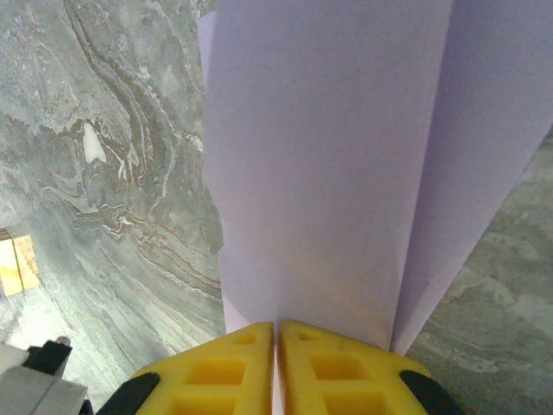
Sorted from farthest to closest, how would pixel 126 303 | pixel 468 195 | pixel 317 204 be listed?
pixel 126 303
pixel 317 204
pixel 468 195

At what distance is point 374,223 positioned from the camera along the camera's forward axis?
68 mm

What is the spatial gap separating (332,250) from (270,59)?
1.78 inches

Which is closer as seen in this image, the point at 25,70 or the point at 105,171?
the point at 105,171

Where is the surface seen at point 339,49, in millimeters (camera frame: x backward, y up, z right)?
(-65, 30, 12)

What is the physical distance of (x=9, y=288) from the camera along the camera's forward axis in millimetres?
329

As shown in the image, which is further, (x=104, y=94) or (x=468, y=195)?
(x=104, y=94)

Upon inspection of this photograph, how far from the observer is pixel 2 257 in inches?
12.45

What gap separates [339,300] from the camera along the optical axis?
0.079m

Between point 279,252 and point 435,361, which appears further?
point 279,252

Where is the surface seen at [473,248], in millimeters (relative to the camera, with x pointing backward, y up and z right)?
(-57, -7, 34)

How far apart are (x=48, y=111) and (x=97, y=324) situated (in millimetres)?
126

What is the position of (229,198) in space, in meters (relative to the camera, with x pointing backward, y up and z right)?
(-0.096, 0.002, -0.013)

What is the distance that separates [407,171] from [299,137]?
0.083 ft

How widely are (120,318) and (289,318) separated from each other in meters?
0.125

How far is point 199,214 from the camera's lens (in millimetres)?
108

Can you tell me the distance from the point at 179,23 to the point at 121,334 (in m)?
0.159

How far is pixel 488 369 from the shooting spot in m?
0.060

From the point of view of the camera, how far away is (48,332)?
308mm

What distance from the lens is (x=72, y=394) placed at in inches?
3.85

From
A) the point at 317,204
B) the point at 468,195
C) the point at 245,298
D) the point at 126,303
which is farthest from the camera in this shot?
the point at 126,303

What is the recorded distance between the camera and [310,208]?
78 mm

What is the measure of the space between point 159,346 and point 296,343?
10.2 centimetres
